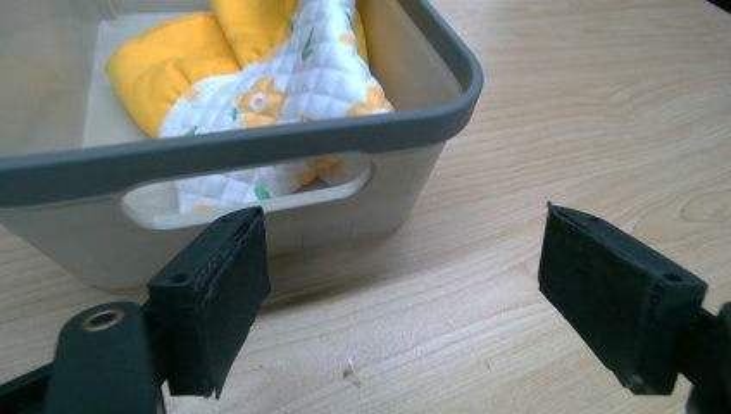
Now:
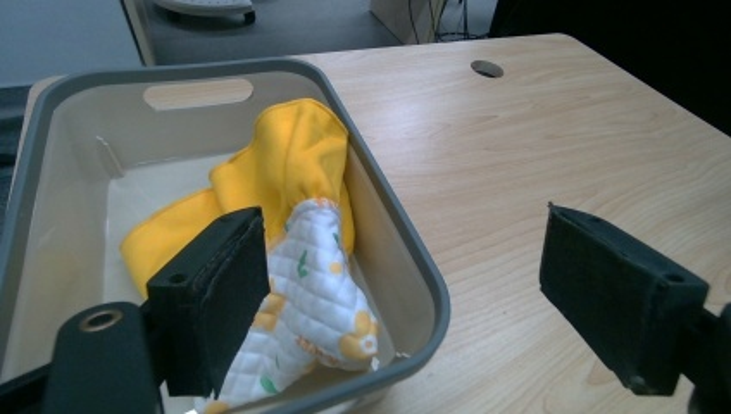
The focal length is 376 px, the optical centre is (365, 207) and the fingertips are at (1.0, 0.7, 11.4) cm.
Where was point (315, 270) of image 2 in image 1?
[322, 43]
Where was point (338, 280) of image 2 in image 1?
[349, 50]
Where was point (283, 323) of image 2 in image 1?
[283, 120]
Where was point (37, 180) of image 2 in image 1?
out of view
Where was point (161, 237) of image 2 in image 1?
[151, 54]
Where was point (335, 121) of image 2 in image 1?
out of view
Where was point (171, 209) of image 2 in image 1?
[164, 29]
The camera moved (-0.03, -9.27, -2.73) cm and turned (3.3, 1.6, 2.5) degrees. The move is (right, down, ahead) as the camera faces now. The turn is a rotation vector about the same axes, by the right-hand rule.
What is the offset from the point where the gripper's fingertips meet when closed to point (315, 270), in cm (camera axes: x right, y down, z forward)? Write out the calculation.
Same point in image 1: (322, 43)
Lens distortion: small
With the camera's turn undone = (322, 43) rotated by (-3.3, -1.6, -2.5) degrees = (306, 70)
Shift in y = 70 - 270 = -200 px
Pixels from centre = 70 - 207 = -137 px
Depth = (focal length * move down - pixels from centre * move ahead) / shift = (376 * (-9.27) - (-137) * (-2.73)) / (-200) = (-3485.52 - 374.01) / (-200) = -3859.53 / (-200) = 19.3 cm
Right of the camera = (x - centre x) * depth / focal length = (315 - 365) * 19.3 / 376 = -2.6 cm
Down from the camera = (y - centre y) * depth / focal length = (270 - 207) * 19.3 / 376 = 3.2 cm
Offset = (right, down, depth) - fingertips = (-2.6, 3.2, 19.3) - (1.0, 0.7, 11.4) = (-3.6, 2.5, 7.9) cm
Between the fingers? no
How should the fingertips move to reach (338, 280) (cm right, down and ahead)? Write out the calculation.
Same point in image 1: (349, 50)
Lens distortion: small
With the camera's turn undone = (349, 50) rotated by (-3.3, -1.6, -2.5) degrees = (333, 76)
Shift in y = 76 - 280 = -204 px
Pixels from centre = 76 - 207 = -131 px
Depth = (focal length * move down - pixels from centre * move ahead) / shift = (376 * (-9.27) - (-131) * (-2.73)) / (-204) = (-3485.52 - 357.63) / (-204) = -3843.15 / (-204) = 18.8 cm
Right of the camera = (x - centre x) * depth / focal length = (338 - 365) * 18.8 / 376 = -1.4 cm
Down from the camera = (y - centre y) * depth / focal length = (280 - 207) * 18.8 / 376 = 3.7 cm
Offset = (right, down, depth) - fingertips = (-1.4, 3.7, 18.8) - (1.0, 0.7, 11.4) = (-2.4, 3.0, 7.4) cm
Between the fingers? no
